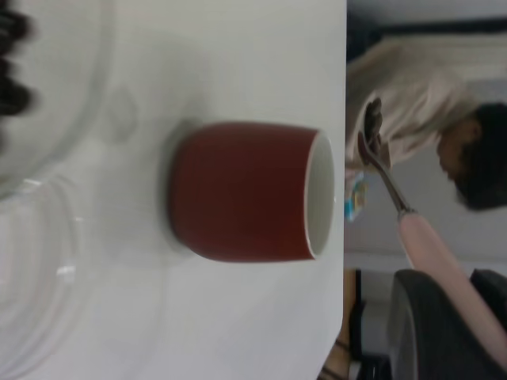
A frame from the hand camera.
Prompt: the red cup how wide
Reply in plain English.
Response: Around 10.8 centimetres, I'd say.

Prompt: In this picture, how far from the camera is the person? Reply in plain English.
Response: I'd say 120.5 centimetres.

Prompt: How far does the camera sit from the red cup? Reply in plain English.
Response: The camera is 27.5 centimetres from the red cup.

